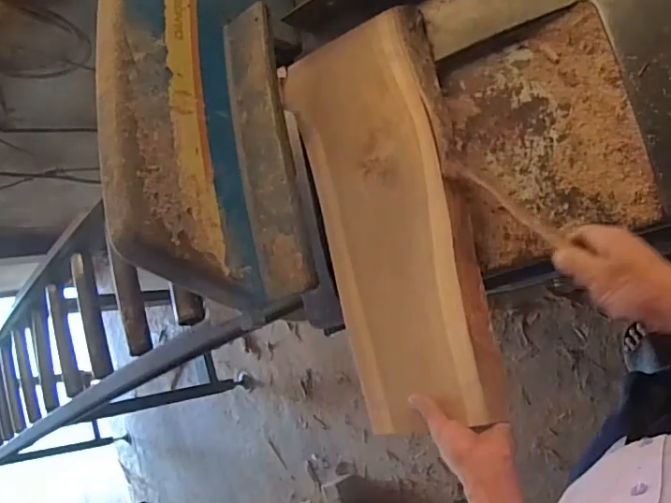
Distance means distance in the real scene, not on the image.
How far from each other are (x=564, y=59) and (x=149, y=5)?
49.0 centimetres

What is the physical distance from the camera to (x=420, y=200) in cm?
66.4

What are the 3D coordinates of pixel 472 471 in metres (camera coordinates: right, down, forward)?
(0.139, 0.231, 0.557)

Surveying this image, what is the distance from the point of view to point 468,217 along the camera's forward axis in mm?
651

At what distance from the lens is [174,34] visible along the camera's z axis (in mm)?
642

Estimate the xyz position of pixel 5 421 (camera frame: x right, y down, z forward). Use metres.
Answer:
(-1.399, 0.566, 1.996)

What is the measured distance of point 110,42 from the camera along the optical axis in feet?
1.90

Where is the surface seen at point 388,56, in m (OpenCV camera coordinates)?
(0.053, -0.248, 0.702)

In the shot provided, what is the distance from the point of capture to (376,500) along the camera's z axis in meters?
1.83

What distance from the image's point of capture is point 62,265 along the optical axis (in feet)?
4.82

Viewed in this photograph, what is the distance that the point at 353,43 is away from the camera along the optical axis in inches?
29.47

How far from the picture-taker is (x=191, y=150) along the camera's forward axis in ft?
2.04

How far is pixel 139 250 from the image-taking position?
0.56m

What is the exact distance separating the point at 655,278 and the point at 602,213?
6.67 inches
